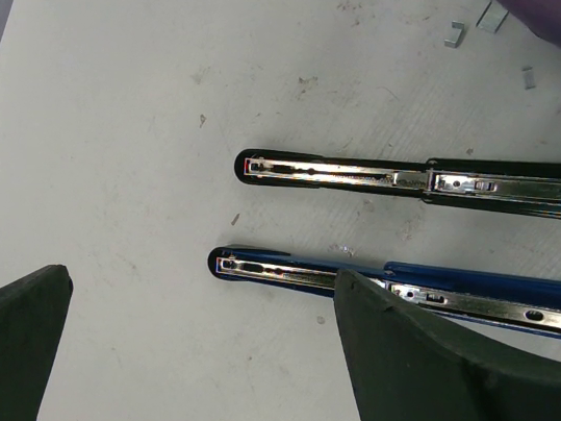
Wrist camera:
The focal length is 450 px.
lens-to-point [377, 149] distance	0.348 m
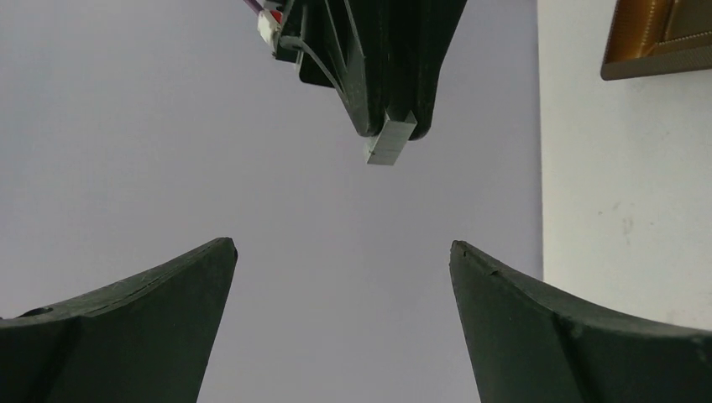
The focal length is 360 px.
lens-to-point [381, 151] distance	0.143 m
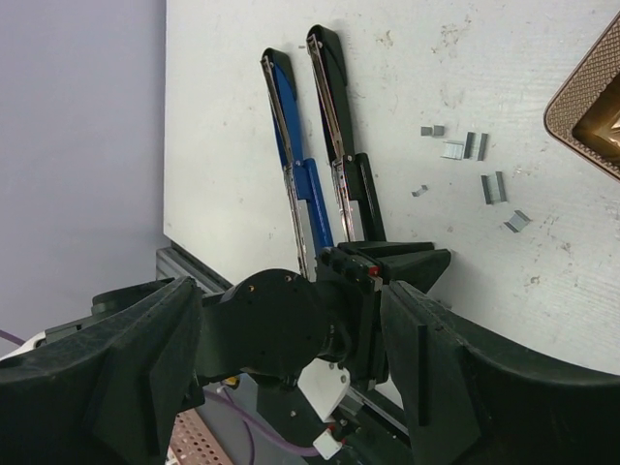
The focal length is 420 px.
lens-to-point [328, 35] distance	0.423 m
